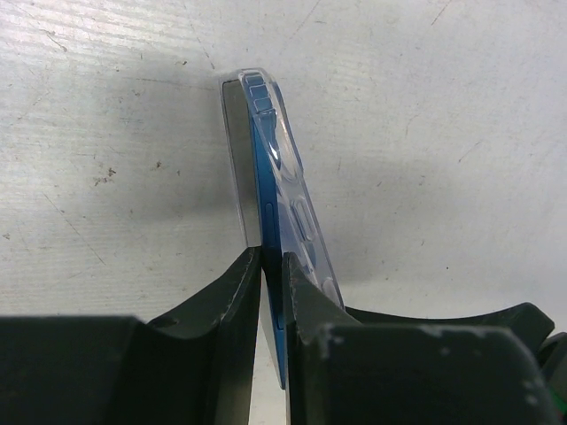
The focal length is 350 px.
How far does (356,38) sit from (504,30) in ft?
0.362

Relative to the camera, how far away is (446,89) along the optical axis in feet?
0.747

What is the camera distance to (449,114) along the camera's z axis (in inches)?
9.29

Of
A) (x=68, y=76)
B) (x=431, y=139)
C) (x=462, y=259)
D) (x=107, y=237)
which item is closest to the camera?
(x=68, y=76)

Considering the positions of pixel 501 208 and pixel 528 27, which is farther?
pixel 501 208

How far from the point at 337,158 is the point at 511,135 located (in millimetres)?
148

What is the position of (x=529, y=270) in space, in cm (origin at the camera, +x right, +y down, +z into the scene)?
(24.2, 5.3, 33.6)

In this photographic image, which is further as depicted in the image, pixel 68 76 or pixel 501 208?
pixel 501 208

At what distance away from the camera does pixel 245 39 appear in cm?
17.7

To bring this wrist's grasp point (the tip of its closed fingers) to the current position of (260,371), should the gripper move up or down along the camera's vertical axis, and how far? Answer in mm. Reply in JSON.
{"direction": "down", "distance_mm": 102}

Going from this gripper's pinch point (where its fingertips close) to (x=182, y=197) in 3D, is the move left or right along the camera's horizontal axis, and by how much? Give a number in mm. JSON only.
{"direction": "left", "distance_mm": 51}

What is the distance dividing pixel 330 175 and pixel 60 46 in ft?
0.510

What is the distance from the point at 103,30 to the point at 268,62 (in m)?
0.080

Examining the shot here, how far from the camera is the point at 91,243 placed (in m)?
0.188

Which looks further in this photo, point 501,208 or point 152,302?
point 501,208

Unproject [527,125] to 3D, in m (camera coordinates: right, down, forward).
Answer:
(0.188, -0.070, 0.264)

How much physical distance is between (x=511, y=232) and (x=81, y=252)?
33.3 centimetres

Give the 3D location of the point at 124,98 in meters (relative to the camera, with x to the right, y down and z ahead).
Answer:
(-0.077, -0.058, 0.169)

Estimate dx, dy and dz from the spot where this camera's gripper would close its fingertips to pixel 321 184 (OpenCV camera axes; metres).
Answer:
(0.030, -0.037, 0.074)

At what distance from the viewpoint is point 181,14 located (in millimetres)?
164

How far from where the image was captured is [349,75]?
203mm

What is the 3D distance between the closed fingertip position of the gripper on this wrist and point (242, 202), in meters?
0.062

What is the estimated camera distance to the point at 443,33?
212mm

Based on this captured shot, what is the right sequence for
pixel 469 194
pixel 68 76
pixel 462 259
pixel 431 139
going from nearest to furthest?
1. pixel 68 76
2. pixel 431 139
3. pixel 469 194
4. pixel 462 259

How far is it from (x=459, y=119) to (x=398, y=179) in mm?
59

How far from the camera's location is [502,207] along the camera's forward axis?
11.37 inches

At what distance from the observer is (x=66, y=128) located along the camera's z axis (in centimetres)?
16.5
